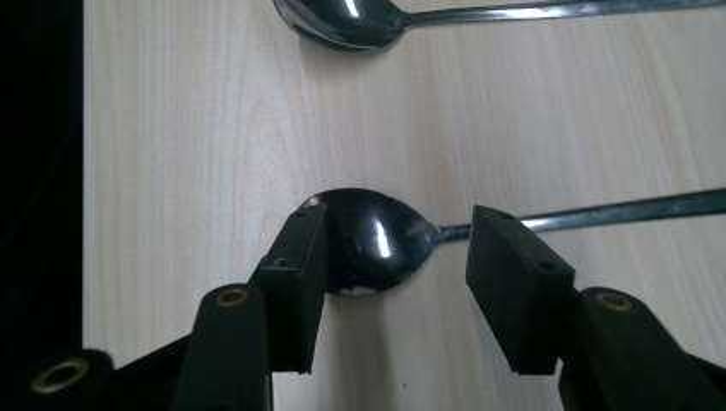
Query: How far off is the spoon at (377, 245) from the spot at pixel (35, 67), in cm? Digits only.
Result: 15.4
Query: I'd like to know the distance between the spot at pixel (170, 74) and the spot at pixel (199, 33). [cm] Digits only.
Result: 2.1
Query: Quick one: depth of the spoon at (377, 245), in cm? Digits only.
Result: 11.2
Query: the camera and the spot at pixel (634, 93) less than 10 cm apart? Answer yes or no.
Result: no
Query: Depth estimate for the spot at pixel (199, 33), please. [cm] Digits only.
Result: 15.0
